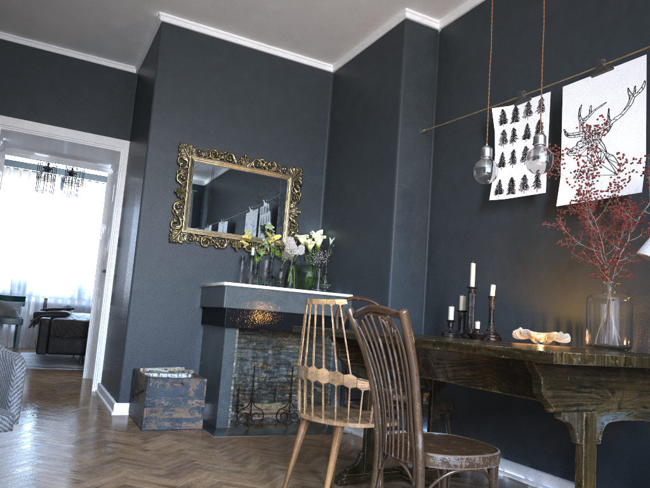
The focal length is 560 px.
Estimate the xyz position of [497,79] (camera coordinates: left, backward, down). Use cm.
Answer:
(-109, -354, -109)

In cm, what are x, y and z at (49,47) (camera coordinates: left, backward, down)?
(244, -499, -182)

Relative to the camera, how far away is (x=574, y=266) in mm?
2867

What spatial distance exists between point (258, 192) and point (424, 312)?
1663 mm

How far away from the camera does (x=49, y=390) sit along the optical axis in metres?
4.81

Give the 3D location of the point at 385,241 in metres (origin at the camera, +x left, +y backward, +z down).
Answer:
(-0.42, -3.91, -0.08)

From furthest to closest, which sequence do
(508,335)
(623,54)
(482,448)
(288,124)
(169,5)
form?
(288,124)
(169,5)
(508,335)
(623,54)
(482,448)

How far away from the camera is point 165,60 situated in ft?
14.2

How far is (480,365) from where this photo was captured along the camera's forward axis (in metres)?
1.98

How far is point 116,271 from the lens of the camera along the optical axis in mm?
4940

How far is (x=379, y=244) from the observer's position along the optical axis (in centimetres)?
398

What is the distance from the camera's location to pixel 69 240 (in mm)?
9125

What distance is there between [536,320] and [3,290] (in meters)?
8.25

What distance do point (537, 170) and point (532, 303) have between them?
1018 mm

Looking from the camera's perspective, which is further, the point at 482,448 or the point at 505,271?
the point at 505,271

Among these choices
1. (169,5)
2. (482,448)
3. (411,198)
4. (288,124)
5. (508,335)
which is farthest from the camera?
(288,124)

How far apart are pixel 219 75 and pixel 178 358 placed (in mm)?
2241

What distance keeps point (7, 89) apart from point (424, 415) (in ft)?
14.2

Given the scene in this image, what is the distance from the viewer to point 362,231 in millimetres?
4207

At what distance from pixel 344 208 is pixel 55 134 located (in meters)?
2.64

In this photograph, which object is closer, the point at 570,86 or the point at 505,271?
the point at 570,86

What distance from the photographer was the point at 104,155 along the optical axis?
5.62m

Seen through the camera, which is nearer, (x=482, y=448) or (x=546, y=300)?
(x=482, y=448)
